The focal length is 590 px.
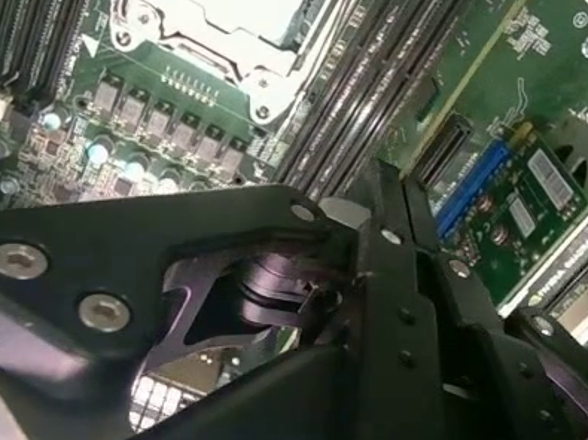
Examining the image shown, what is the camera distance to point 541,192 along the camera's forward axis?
0.185 m

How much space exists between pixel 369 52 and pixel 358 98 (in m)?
0.018

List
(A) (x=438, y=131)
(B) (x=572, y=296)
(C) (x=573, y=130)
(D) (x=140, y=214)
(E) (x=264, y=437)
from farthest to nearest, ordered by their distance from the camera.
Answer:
(B) (x=572, y=296), (A) (x=438, y=131), (C) (x=573, y=130), (D) (x=140, y=214), (E) (x=264, y=437)

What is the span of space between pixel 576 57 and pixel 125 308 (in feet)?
0.633

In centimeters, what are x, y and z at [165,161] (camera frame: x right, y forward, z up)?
(-5.1, 24.3, 2.4)

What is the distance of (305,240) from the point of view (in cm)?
12.0

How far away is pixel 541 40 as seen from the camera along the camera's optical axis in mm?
205

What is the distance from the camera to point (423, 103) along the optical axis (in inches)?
8.24

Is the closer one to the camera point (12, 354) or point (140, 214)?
point (12, 354)

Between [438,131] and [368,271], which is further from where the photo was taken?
[438,131]

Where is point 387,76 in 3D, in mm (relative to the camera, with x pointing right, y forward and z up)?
(35, 216, 53)

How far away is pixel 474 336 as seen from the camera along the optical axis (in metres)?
0.102

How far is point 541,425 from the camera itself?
81 millimetres

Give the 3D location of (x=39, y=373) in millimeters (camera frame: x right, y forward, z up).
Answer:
(-30, 72, -18)

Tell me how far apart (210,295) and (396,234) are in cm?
4.8

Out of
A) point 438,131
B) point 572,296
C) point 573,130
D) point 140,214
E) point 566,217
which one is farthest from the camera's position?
point 572,296

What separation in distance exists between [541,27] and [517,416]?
0.543 feet

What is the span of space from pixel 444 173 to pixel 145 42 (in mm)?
124

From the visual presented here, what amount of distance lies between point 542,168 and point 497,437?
13.0 cm

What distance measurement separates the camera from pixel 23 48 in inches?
8.73

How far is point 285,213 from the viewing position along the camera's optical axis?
11.9 centimetres

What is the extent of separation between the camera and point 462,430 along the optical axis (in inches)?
3.37
